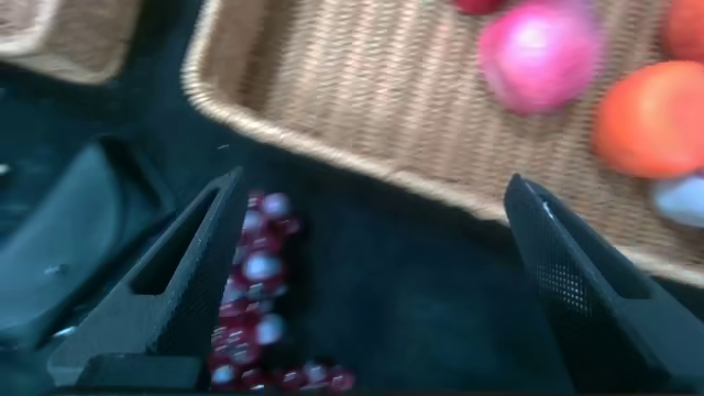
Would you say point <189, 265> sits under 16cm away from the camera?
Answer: Yes
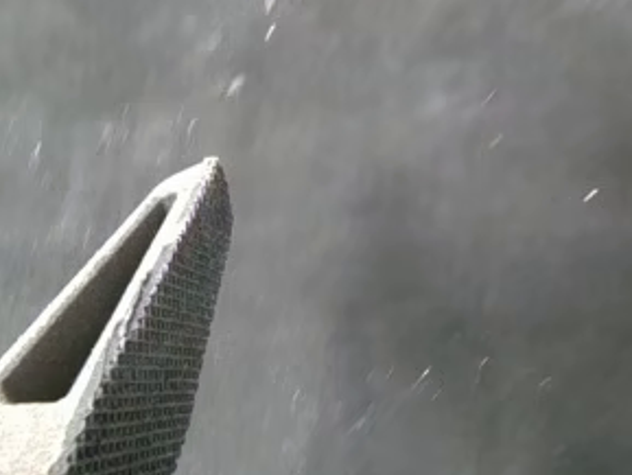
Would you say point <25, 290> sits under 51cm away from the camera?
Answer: Yes
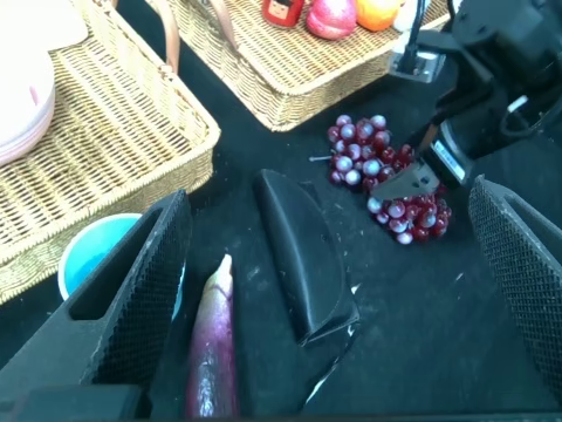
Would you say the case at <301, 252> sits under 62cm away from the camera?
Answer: Yes
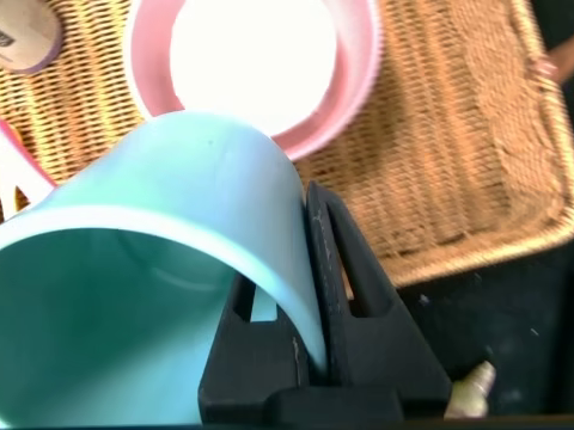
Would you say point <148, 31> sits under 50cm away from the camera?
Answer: Yes
